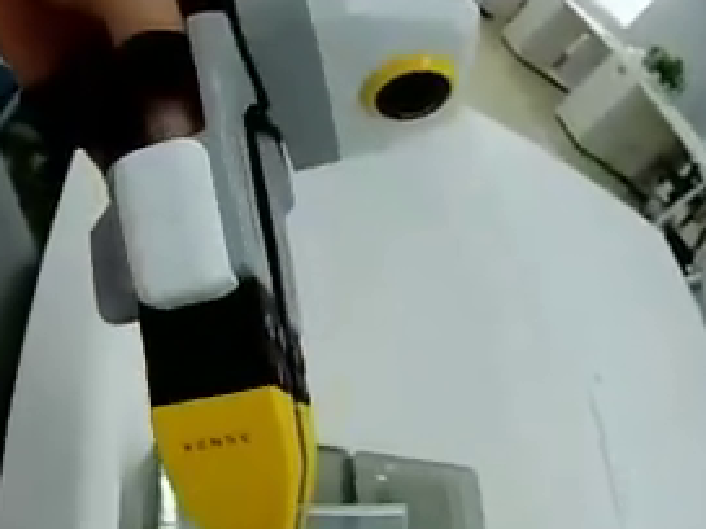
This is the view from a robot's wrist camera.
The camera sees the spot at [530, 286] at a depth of 25.2 inches.
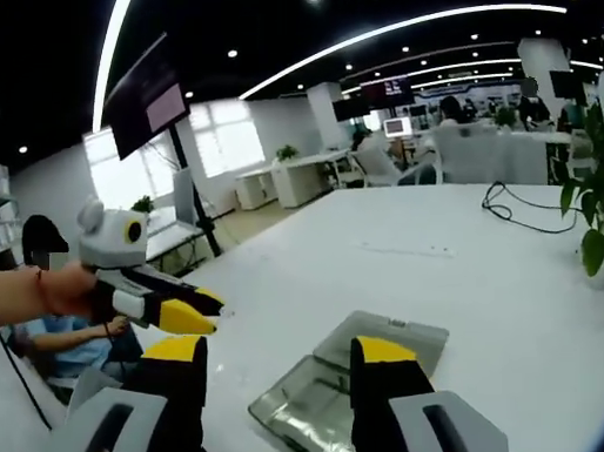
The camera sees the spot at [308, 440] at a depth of 8.4 inches.
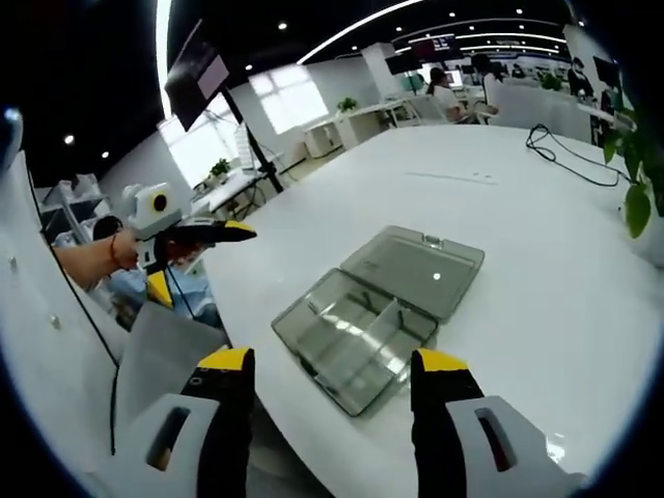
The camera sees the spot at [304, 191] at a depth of 29.6 inches.
